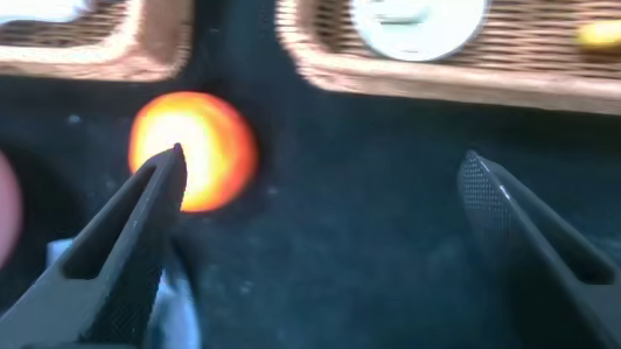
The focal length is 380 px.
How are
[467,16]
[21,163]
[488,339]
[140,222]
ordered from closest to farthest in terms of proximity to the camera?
[140,222]
[467,16]
[488,339]
[21,163]

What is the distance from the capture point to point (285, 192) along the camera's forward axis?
0.26 meters

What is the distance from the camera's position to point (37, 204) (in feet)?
0.92

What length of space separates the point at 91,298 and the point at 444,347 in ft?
0.82

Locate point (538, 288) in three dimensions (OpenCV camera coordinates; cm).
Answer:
(5.1, 2.6, 8.7)

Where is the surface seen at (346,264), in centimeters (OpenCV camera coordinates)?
(2.4, 6.3, 26.4)

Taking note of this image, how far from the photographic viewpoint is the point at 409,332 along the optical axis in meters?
0.26

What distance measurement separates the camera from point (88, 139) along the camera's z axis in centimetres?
27.3

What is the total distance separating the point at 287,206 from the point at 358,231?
2.06 inches

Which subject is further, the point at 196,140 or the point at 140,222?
the point at 196,140

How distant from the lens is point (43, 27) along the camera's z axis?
0.868 ft

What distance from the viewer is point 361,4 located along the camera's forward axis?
20.9 cm

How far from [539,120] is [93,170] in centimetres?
31.0

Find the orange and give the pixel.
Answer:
[194,152]

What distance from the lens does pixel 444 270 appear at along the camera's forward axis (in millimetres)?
258

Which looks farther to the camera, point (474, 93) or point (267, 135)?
point (267, 135)

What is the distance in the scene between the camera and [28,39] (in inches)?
10.52

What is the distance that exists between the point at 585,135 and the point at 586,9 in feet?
0.25
